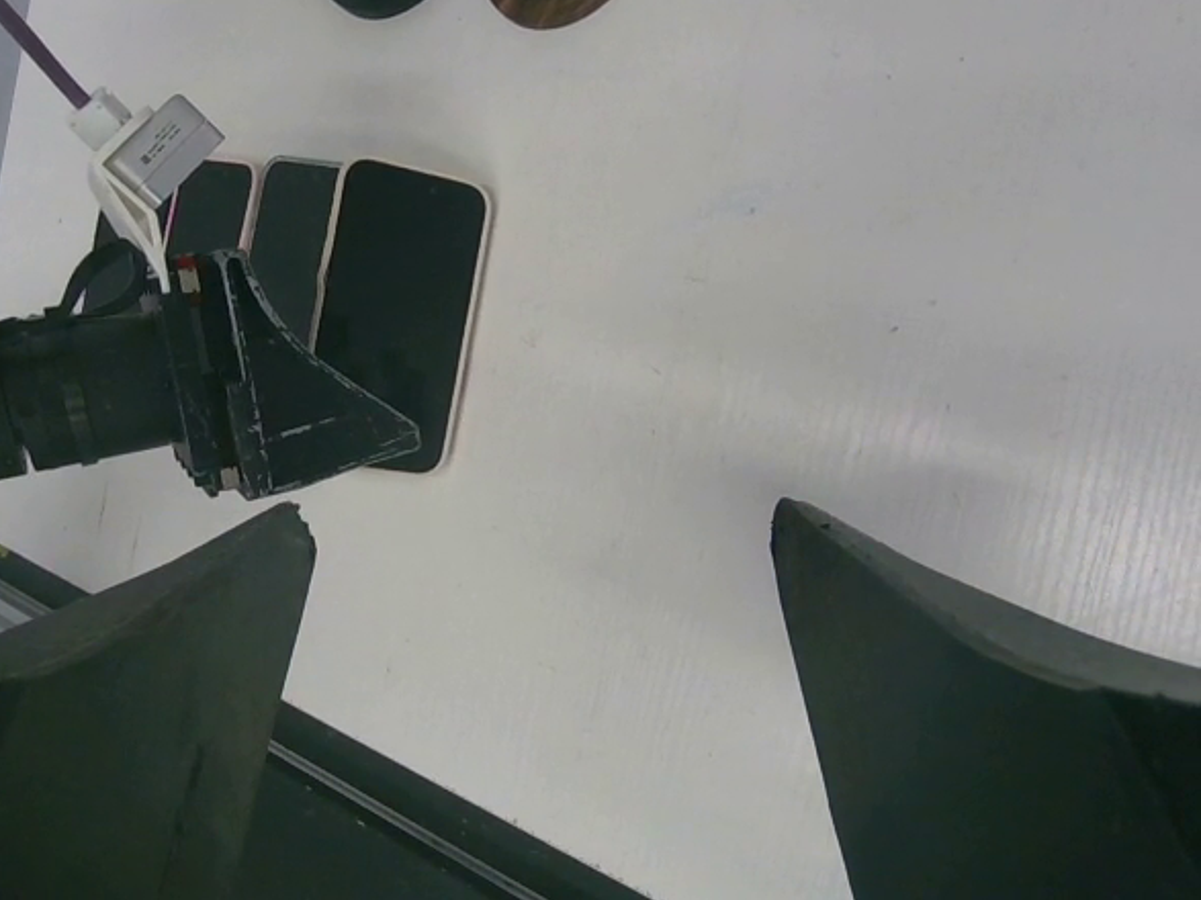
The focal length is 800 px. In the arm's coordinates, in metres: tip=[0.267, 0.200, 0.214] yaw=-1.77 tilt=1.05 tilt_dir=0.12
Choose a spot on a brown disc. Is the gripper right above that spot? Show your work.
Brown disc: pixel (561, 9)
Going straight down, the gripper lands at: (781, 505)
Error right in the image ≈ -0.095 m
Error up in the image ≈ 0.237 m
Image right, in the arm's axes = (cos(yaw), sin(yaw)) = (cos(-1.77), sin(-1.77)) = (-0.198, -0.980)
Image up, in the arm's axes = (-sin(yaw), cos(yaw)) = (0.980, -0.198)
Move = error right × image right + error up × image up = -0.095 × (-0.198, -0.980) + 0.237 × (0.980, -0.198) = (0.251, 0.046) m
New position = tip + move = (0.267, 0.200) + (0.251, 0.046) = (0.518, 0.246) m
Distance to move = √(0.251² + 0.046²) = 0.255 m
Lined up (within 0.02 m)? 0.255 ≥ 0.02, so no
